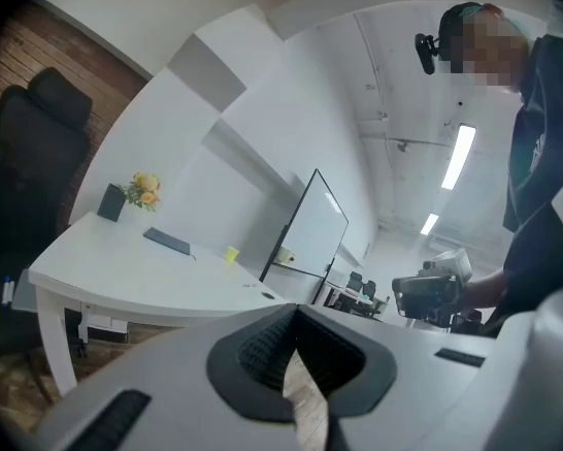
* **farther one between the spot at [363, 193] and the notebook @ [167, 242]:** spot at [363, 193]
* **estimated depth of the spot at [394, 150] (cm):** 227
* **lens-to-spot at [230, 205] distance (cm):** 117
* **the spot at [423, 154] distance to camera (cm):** 196
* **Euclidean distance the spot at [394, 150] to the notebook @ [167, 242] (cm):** 338
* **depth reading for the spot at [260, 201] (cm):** 135
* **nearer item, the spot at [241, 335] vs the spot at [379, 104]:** spot at [241, 335]
